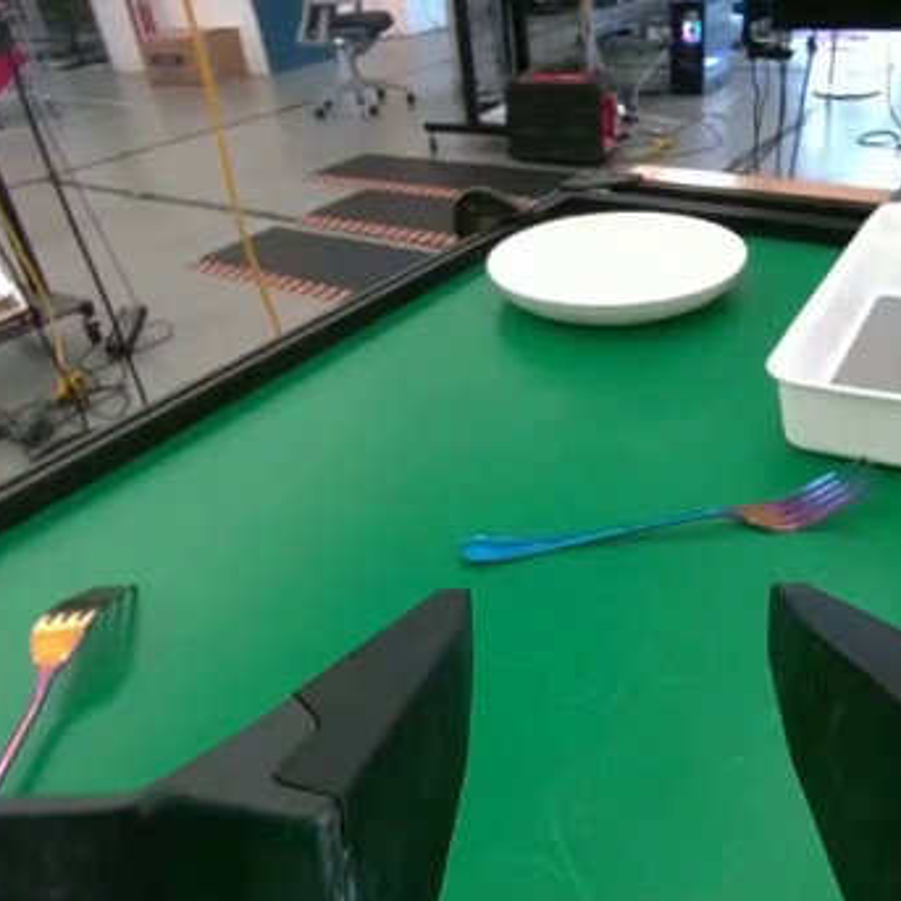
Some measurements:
Prompt: Which way do you shift the gripper sideways to widen the gap between it and the fork seen at [791, 513]?
A) right B) left
Response: B

Prompt: In terms of the image's left and right, which way does the teal handle seen at [484, 550] go to reach the fork seen at [791, 513]?
A) right B) left
Response: A

Prompt: Assess: does a 56 centimetres forward motion of the gripper leave the fingertips short of the fork seen at [791, 513]?
A) No B) Yes
Response: A

Prompt: gripper goes 40 centimetres forward, fingertips short of the teal handle seen at [484, 550]?
A) No B) Yes
Response: A

